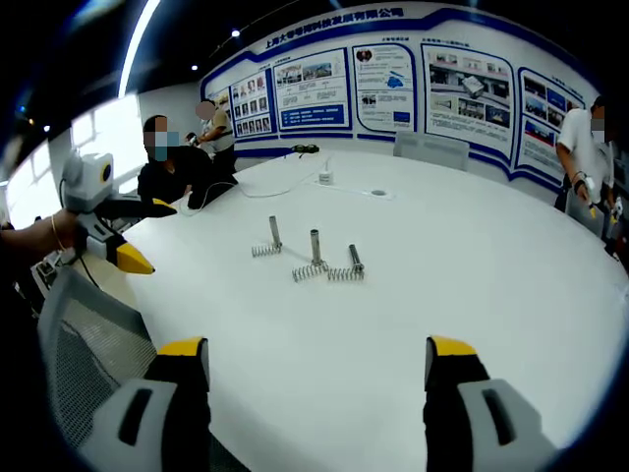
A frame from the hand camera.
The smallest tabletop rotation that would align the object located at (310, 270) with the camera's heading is 72 degrees.
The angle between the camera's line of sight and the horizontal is 32 degrees.
